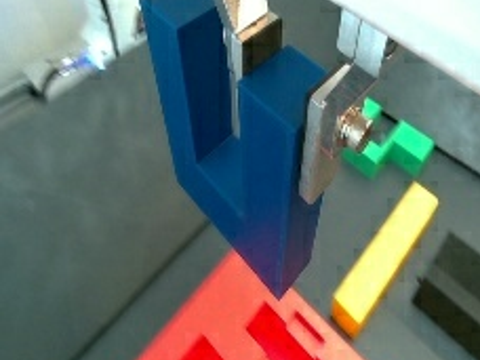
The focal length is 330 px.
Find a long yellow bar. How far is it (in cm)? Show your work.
Location: (388, 251)
Edges: (339, 323), (427, 192)
Apparent size = sqrt((427 - 339)^2 + (323 - 192)^2) = 158 px
Real size: about 20.2 cm
Distance = focal length * real size / apparent size = 330 * 20.2 / 158 = 42.2 cm
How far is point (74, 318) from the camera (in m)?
0.393
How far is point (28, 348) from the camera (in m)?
0.366
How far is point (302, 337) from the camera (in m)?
0.365
